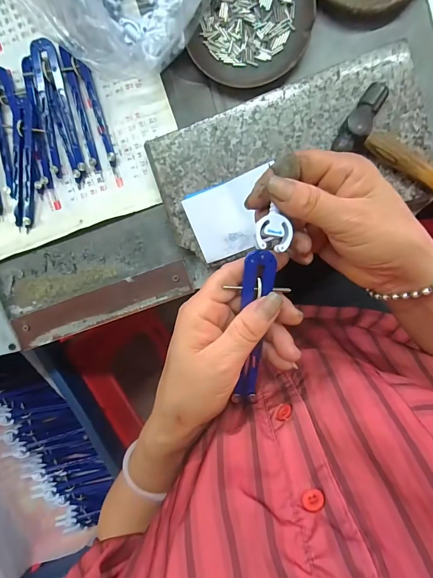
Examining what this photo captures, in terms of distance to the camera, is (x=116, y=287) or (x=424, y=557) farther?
(x=116, y=287)

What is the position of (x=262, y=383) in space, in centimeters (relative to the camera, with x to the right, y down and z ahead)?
(3.9, 8.0, 27.2)

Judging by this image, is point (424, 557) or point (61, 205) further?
point (61, 205)

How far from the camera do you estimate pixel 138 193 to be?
331 millimetres

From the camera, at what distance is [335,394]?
0.220m

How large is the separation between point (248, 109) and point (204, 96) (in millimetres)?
55

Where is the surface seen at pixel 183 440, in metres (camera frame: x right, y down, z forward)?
(-0.024, 0.109, 0.232)

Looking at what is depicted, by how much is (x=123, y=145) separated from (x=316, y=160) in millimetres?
206

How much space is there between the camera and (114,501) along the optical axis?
11.59 inches

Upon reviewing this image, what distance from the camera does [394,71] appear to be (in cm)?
27.9

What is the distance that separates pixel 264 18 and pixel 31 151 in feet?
0.840

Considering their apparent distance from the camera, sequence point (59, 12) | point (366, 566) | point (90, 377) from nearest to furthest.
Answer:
1. point (366, 566)
2. point (59, 12)
3. point (90, 377)

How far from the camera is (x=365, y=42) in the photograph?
29.9cm

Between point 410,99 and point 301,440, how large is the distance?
297 millimetres

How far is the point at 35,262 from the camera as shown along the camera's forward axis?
350 millimetres

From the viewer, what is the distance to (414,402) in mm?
201

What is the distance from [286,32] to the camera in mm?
295

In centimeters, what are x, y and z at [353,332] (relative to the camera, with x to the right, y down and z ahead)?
(13.9, 4.4, 32.7)

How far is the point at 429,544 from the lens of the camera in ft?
0.508

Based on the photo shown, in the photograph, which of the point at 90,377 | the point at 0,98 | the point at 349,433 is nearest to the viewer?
the point at 349,433

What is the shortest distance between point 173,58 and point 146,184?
11.7cm

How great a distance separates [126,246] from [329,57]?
0.876 feet

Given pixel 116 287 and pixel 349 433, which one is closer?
pixel 349 433
